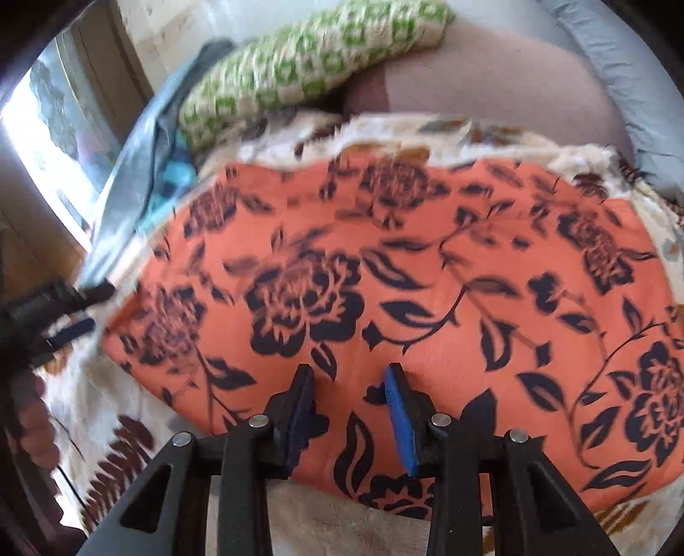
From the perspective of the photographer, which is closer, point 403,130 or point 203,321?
point 203,321

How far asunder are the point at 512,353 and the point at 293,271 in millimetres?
134

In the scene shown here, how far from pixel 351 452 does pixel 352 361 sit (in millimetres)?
45

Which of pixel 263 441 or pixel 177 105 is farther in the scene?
pixel 177 105

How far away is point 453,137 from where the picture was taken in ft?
0.930

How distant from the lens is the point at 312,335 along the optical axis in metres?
0.139

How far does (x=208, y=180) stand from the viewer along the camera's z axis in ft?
1.087

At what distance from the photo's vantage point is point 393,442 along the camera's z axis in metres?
0.106

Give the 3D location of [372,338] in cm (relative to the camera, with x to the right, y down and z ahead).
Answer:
(1.3, 1.9, 13.1)

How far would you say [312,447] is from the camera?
11.1 centimetres

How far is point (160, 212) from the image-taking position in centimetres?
32.3

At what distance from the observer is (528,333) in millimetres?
114

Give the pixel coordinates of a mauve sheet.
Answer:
(491, 73)

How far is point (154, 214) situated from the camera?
1.070 ft

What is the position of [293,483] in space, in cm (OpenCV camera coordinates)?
(-2.7, 9.2, 10.8)

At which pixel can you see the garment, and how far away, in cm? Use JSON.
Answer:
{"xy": [406, 278], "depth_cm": 14.3}

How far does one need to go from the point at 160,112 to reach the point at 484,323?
58.1cm

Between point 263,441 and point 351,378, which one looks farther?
point 351,378

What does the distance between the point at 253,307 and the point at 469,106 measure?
1.418 ft
